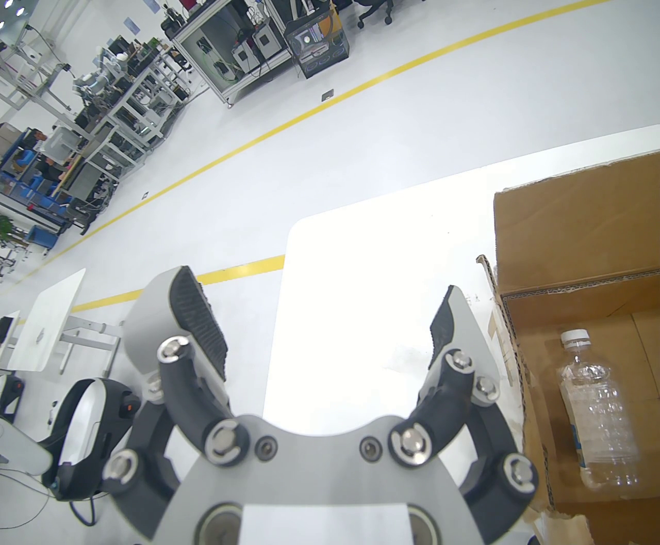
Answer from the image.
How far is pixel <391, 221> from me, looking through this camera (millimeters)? I'd say 547 mm.
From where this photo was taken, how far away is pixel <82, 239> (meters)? 3.957 m.
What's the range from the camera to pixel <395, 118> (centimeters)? I'd say 158.2 cm.
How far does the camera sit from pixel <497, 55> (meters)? About 1.401 m from the camera.
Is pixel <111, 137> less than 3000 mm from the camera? no
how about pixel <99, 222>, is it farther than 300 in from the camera no
